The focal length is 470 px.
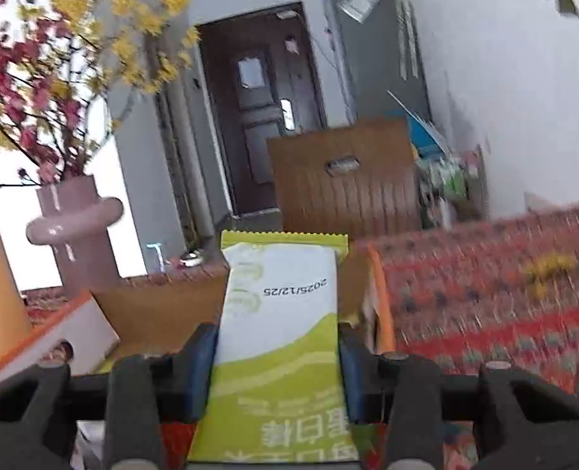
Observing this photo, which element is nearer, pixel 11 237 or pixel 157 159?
pixel 11 237

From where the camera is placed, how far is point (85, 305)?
0.483m

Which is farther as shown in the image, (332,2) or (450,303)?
(332,2)

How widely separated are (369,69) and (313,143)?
1.937 m

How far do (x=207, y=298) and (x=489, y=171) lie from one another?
1.729 metres

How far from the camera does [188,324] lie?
503mm

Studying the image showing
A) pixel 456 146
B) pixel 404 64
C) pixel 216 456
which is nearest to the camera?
pixel 216 456

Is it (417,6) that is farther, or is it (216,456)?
(417,6)

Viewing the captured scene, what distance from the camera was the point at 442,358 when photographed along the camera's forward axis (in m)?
0.372

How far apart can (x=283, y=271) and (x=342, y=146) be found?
1.157m

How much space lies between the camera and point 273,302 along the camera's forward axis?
12.4cm

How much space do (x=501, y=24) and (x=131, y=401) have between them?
1.664 m

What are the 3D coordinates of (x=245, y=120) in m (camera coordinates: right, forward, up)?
(-0.455, 4.752, 1.180)

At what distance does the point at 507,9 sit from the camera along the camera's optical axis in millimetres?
1273

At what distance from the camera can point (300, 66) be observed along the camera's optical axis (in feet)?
15.112

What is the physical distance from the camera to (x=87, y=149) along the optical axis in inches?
23.82

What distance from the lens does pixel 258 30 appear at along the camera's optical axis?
14.656ft

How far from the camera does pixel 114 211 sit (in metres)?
0.608

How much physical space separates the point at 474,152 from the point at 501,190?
37.2cm

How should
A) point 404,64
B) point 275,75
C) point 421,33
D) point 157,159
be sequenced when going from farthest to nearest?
point 275,75, point 157,159, point 404,64, point 421,33

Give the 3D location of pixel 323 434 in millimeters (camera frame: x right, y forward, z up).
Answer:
(7, 88, -40)

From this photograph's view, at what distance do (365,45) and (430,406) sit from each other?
3.139 meters

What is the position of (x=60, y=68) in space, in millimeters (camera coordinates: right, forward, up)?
(-299, 537, 217)
